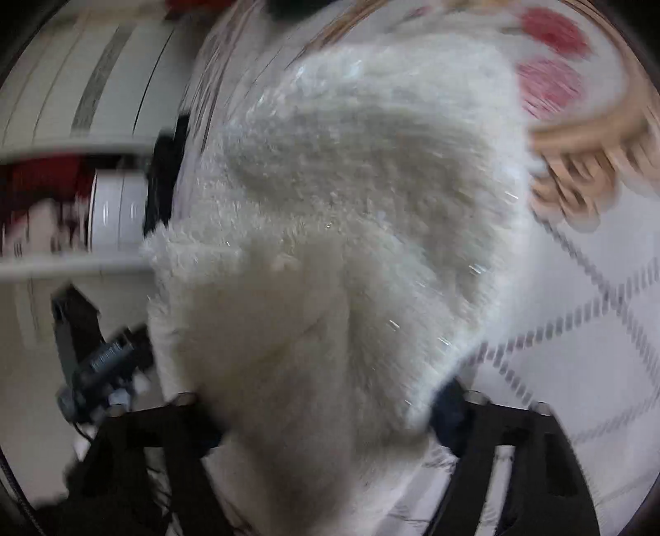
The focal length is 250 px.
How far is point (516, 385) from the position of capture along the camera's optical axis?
0.11 m

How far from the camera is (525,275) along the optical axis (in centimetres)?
11.0

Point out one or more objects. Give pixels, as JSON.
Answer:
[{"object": "white fluffy garment", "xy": [330, 230]}]

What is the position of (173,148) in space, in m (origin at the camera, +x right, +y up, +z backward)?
(-0.529, 0.456, -0.666)

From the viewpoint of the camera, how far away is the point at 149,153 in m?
1.15

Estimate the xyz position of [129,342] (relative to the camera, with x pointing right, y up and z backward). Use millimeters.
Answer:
(-218, -68, -211)

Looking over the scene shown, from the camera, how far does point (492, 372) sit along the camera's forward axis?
124mm

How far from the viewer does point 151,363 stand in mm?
214

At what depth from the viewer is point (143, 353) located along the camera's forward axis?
8.38 inches

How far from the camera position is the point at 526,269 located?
109mm

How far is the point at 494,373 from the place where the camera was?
123 millimetres
